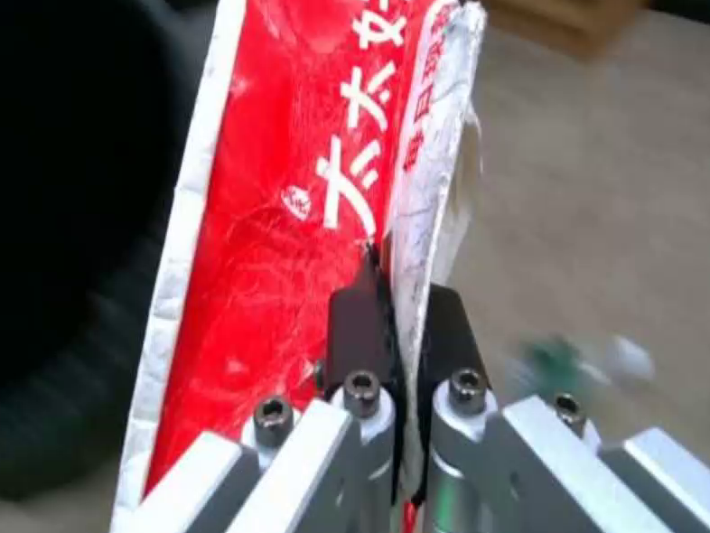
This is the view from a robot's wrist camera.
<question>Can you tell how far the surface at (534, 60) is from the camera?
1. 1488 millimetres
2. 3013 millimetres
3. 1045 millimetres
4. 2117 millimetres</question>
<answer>3. 1045 millimetres</answer>
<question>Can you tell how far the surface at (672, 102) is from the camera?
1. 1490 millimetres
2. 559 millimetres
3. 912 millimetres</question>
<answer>3. 912 millimetres</answer>
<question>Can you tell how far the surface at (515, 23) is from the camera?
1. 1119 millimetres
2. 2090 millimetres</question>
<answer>1. 1119 millimetres</answer>
